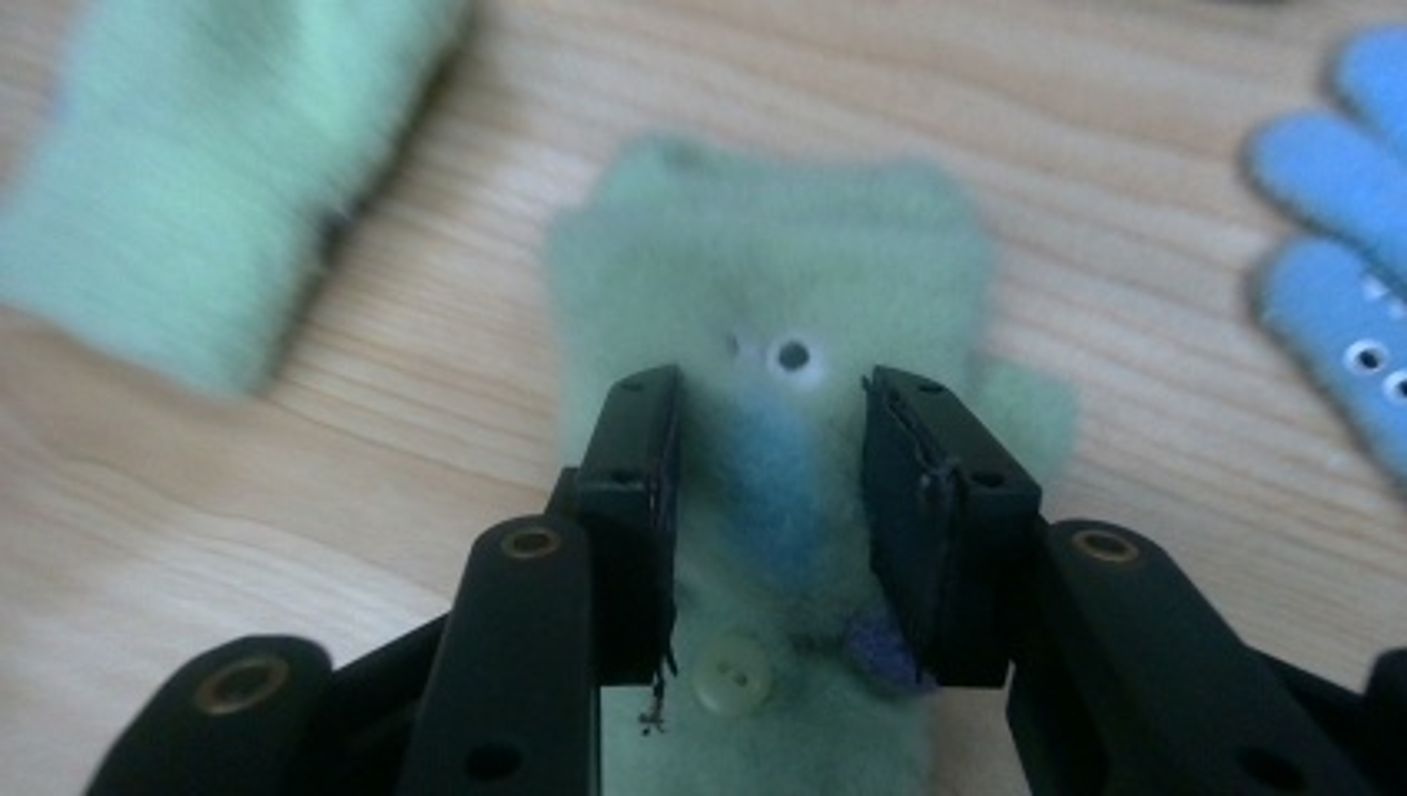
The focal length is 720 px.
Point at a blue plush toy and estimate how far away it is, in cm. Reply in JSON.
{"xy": [1325, 157], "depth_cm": 12.6}
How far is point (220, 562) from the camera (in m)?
0.13
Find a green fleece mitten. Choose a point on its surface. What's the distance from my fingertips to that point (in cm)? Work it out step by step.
Where the fingertips would meet: pixel (759, 439), depth: about 11.2 cm
Green fleece mitten: pixel (237, 104), depth: about 12.8 cm
Forward = object depth - fingertip depth = 12.8 - 11.2 = 1.6 cm
Right of the fingertips: about -9.2 cm
Down from the fingertips: about -5.9 cm
Distance = sqrt(forward^2 + right^2 + down^2) = sqrt(1.6^2 + (-9.2)^2 + (-5.9)^2) = 11.0 cm
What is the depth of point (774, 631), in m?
0.09
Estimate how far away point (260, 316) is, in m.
0.13
